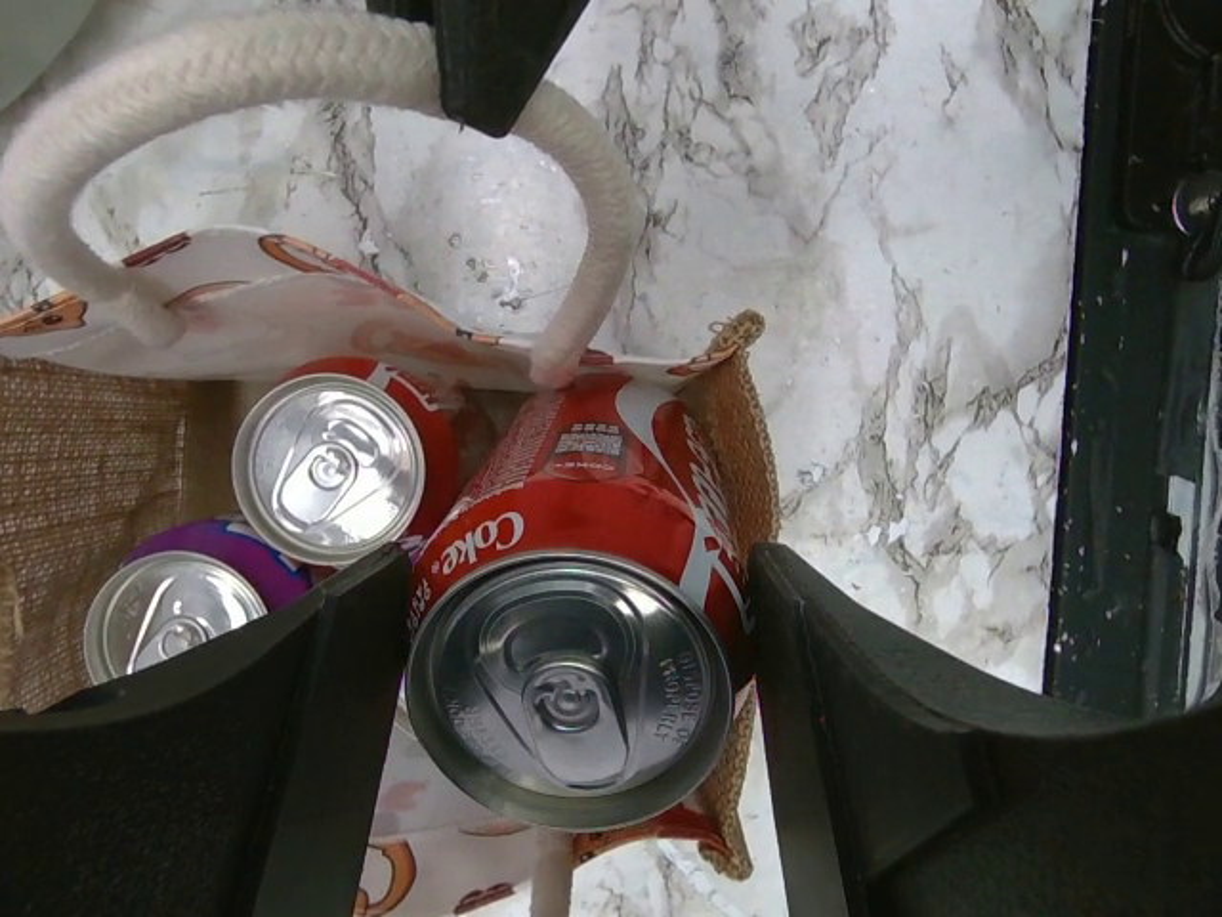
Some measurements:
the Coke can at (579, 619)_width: 5.6 cm
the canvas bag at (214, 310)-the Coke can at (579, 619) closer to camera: The Coke can
